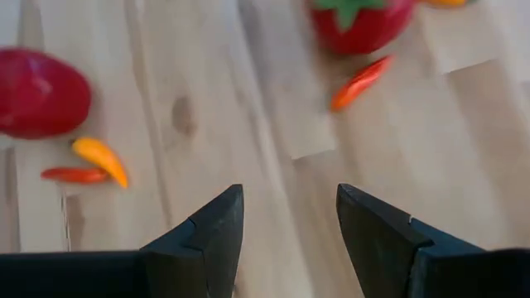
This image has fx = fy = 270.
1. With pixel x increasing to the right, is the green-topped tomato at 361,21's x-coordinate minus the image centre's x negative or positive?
Positive
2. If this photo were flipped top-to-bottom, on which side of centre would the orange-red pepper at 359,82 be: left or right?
Right
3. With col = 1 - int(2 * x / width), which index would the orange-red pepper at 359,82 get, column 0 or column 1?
Column 0
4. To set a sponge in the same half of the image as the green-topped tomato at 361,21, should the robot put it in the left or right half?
Right
